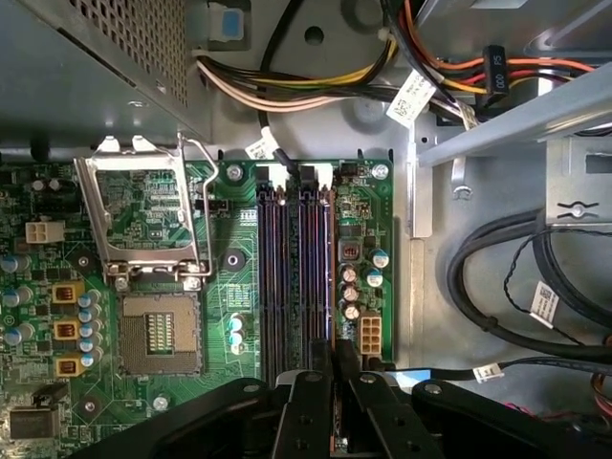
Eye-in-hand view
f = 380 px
Question: Find the distance between the open processor socket located at (158, 330) and the camera. (Unit: cm)
Answer: Approximately 19.0 centimeters.

Question: Could you estimate how far the surface at (232, 219) is from the camera? (Unit: cm)
Answer: Approximately 18.8 centimeters.

Question: What is the distance between the camera and the surface at (409, 290)? (Unit: cm)
Answer: Approximately 20.4 centimeters.

Question: Looking at this photo, what's the depth of the surface at (107, 426)? (Unit: cm)
Answer: Approximately 19.3 centimeters.

Question: need distance the surface at (107, 426) to the open processor socket located at (158, 330)
(Unit: cm)
Answer: Approximately 5.8 centimeters.

Question: Camera distance of the surface at (134, 218)? (Unit: cm)
Answer: Approximately 18.7 centimeters.

Question: Camera distance of the surface at (189, 325)? (Unit: cm)
Answer: Approximately 18.9 centimeters.

Question: i need the depth for the surface at (223, 274)
(Unit: cm)
Answer: Approximately 19.0 centimeters.

